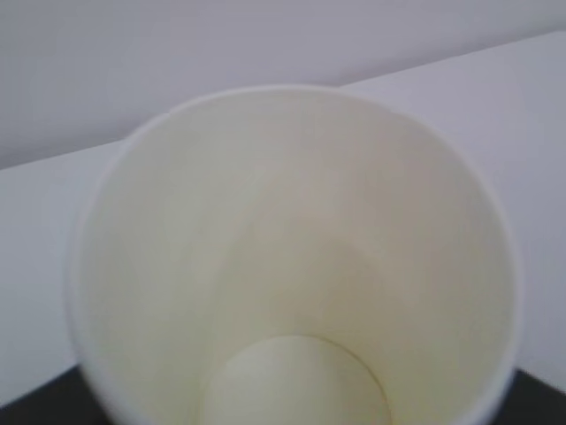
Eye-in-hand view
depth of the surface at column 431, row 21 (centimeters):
49.3
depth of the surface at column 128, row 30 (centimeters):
34.5
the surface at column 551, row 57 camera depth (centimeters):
47.2
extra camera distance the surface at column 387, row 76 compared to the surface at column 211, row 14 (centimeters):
7.7
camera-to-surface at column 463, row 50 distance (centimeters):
54.4
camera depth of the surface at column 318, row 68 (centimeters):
45.4
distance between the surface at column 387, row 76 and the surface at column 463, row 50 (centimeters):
16.4
